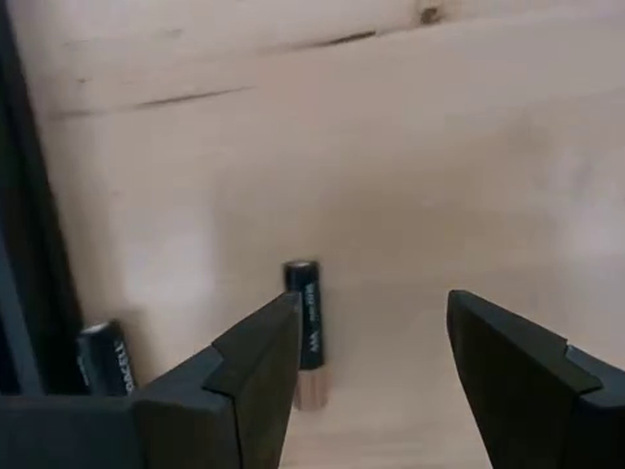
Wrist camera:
The picture puts the surface at <570, 103> at a depth of 108 mm.
In this image, the depth of the surface at <18, 164> is roughly 125 mm.
From the look of it, the surface at <175, 211> is 129 mm from the camera.
